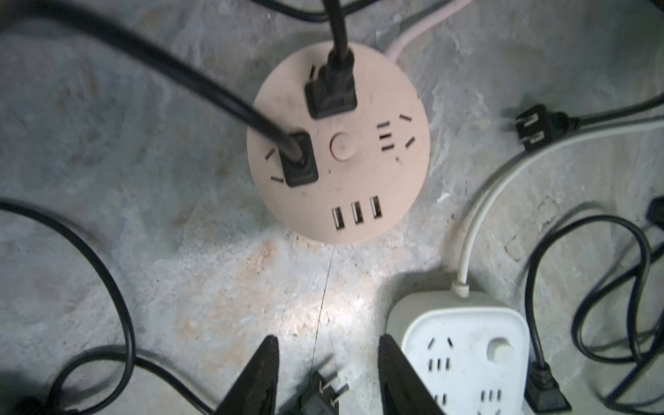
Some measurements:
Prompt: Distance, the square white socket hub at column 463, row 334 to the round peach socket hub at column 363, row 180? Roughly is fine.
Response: 119 millimetres.

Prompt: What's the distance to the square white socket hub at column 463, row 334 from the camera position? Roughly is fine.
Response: 157 millimetres.

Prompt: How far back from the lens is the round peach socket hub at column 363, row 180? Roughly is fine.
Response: 139 millimetres.

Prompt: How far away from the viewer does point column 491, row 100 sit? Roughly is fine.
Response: 174 millimetres.

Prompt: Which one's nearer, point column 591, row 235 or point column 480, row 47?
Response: Point column 480, row 47.

